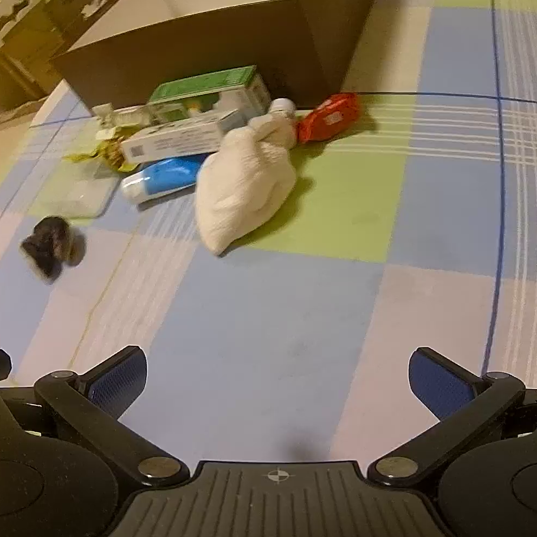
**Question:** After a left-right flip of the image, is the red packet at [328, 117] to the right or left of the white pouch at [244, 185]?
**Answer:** Left

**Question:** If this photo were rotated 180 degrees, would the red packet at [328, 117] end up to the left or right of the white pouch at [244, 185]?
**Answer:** Left

